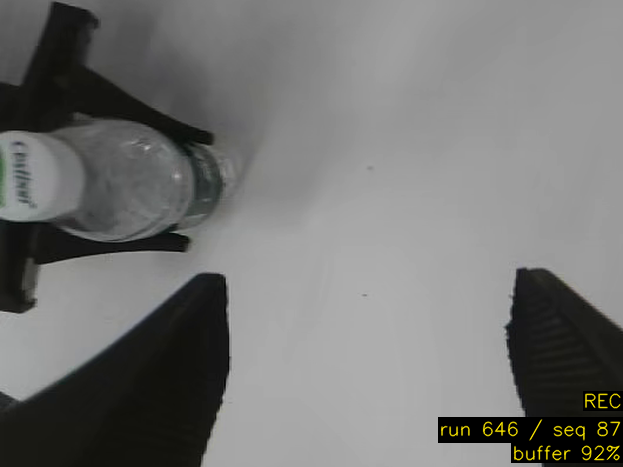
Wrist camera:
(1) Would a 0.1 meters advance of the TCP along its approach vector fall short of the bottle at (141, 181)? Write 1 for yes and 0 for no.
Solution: 1
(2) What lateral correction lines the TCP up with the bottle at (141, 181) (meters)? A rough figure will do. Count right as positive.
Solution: -0.10
